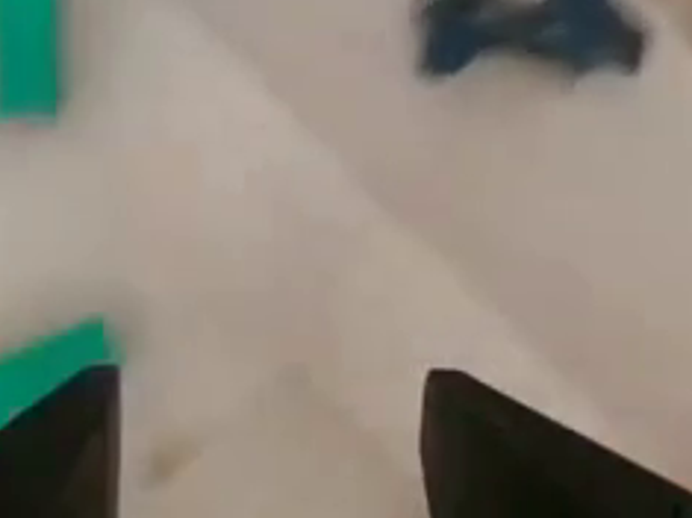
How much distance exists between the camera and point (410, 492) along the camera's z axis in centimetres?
26.4

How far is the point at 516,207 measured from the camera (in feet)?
0.880

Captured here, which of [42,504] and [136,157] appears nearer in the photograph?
[42,504]

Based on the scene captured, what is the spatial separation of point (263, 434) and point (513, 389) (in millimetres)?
69

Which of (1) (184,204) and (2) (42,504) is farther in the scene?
(1) (184,204)

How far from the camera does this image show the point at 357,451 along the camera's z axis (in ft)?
0.853

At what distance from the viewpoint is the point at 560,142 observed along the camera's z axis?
0.888ft

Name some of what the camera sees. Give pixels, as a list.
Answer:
- dark staple remover [528, 10]

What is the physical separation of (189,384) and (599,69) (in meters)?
0.137

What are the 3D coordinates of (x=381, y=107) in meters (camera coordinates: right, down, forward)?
(0.009, -0.040, 0.258)

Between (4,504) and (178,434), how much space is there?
18.4 cm

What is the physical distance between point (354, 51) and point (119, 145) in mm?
67

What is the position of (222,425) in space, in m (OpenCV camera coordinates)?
(-0.033, 0.044, 0.251)

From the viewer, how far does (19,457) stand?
0.076 metres

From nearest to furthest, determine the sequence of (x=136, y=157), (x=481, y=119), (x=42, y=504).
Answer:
(x=42, y=504)
(x=136, y=157)
(x=481, y=119)

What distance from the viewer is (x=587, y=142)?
0.272 m

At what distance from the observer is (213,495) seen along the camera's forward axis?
0.824ft

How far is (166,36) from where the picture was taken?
9.62 inches
